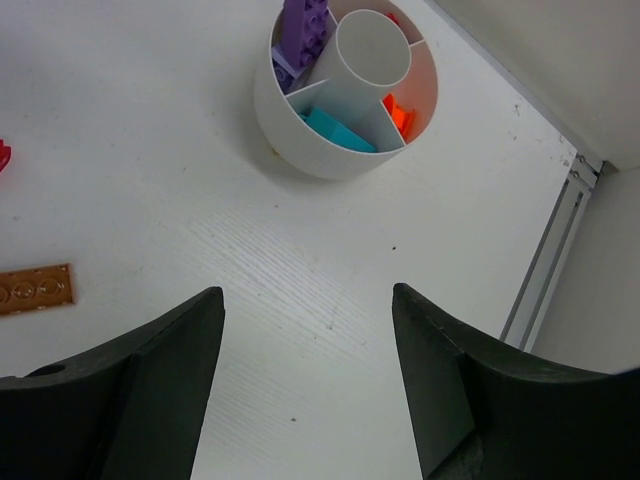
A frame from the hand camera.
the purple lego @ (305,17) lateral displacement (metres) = 0.006 left
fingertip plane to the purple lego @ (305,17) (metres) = 0.236
